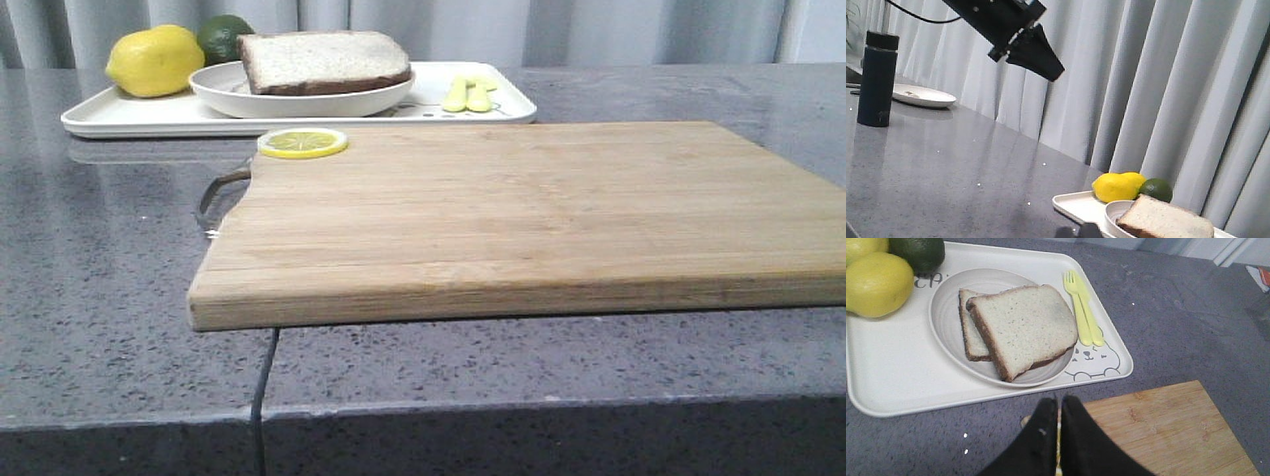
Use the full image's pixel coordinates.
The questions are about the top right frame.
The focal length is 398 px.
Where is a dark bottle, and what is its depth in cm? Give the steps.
Pixel: (877, 78)
Edges: (872, 126), (883, 33)
Size in the image = √((883 - 872)² + (126 - 33)²) = 94 px
Real size ≈ 21.5 cm
Distance = focal length · real size / size in the image = 398 · 21.5 / 94 = 91.0 cm
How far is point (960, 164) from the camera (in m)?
0.824
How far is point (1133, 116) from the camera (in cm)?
99.8
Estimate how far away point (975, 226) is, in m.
0.583
